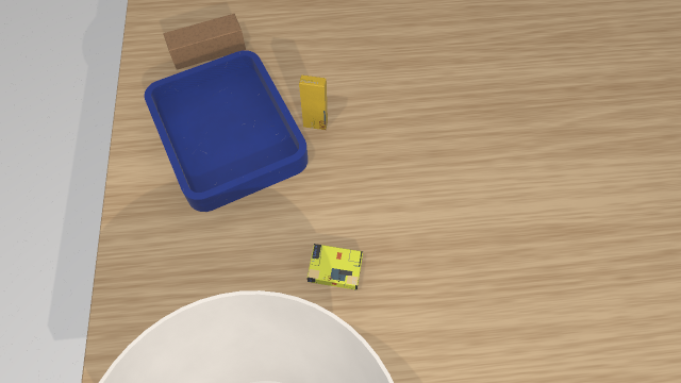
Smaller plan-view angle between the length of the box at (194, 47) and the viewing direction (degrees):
68°
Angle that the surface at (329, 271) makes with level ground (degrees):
0°
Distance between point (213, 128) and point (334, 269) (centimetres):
23.2 centimeters
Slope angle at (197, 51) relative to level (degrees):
90°
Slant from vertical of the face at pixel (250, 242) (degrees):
90°
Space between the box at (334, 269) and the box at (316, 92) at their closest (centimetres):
15.3 centimeters
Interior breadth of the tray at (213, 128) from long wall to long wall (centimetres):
13.0 centimeters
